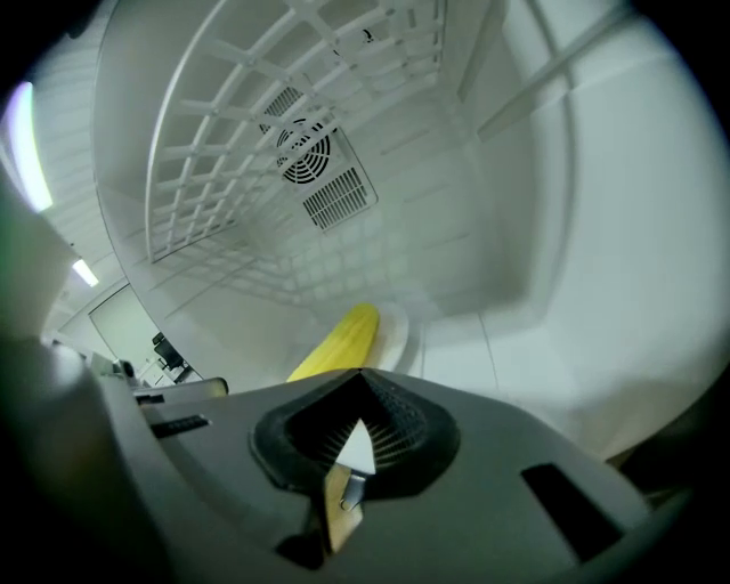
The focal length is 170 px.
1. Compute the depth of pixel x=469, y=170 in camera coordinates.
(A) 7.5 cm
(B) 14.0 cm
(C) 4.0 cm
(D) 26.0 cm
(B) 14.0 cm
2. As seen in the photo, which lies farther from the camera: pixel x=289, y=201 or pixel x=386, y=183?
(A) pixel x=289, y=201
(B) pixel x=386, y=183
(A) pixel x=289, y=201
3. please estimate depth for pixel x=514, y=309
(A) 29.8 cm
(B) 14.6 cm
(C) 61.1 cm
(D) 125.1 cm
(B) 14.6 cm
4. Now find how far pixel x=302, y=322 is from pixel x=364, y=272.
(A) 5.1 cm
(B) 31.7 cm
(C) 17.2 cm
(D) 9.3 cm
(C) 17.2 cm
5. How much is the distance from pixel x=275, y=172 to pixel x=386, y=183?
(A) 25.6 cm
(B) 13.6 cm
(B) 13.6 cm
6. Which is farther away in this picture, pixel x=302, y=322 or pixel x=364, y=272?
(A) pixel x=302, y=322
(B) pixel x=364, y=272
(A) pixel x=302, y=322
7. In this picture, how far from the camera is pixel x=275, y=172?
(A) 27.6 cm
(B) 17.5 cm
(B) 17.5 cm
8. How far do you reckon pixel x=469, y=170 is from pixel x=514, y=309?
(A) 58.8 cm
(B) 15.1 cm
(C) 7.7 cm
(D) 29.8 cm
(B) 15.1 cm
